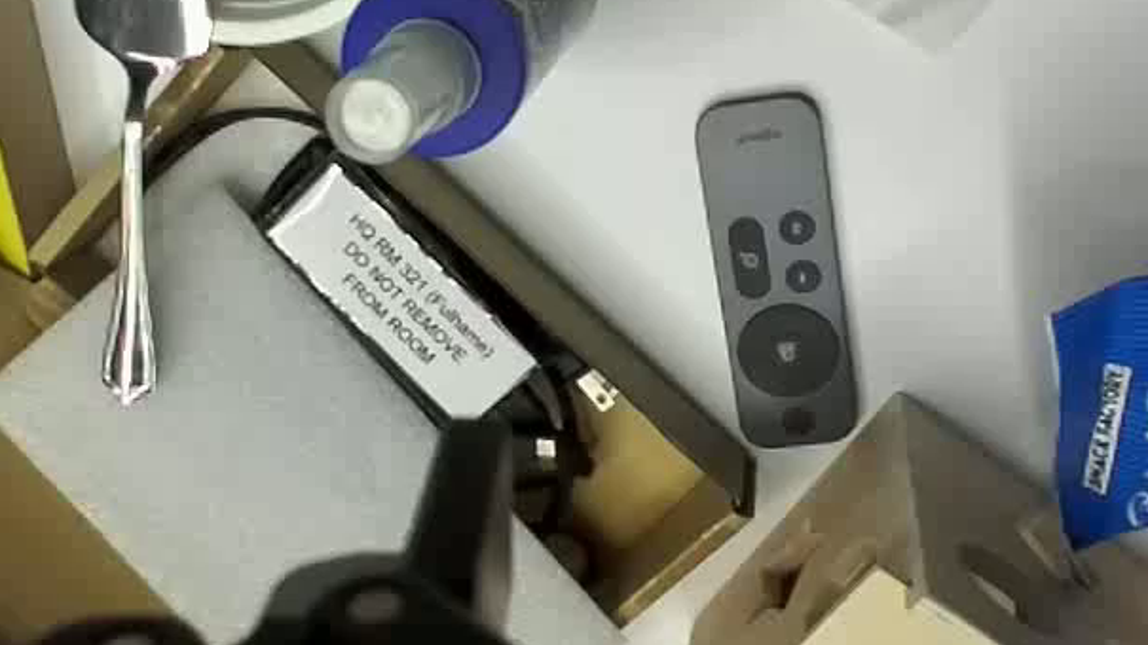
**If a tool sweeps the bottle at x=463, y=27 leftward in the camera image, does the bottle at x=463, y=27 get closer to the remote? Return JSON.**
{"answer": "no"}

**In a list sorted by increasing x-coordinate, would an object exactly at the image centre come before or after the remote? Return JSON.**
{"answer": "before"}

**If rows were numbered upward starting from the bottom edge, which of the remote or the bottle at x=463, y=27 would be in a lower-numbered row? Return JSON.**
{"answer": "the remote"}

